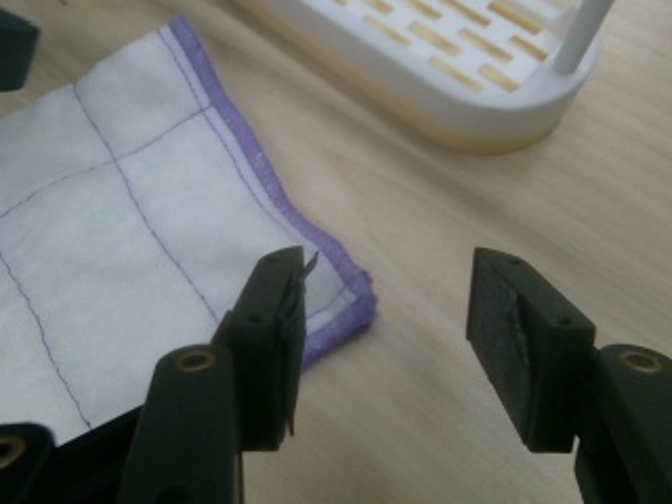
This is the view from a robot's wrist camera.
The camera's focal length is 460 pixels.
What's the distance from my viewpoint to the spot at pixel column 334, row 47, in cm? Approximately 16.5 centimetres.
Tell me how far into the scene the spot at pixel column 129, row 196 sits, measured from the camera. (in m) About 0.163 metres.
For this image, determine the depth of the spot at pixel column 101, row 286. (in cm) Somewhere near 15.2 centimetres.
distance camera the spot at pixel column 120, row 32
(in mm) It's roughly 193 millimetres from the lens.
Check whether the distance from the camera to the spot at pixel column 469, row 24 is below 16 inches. Yes.
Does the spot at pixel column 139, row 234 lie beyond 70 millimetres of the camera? Yes.
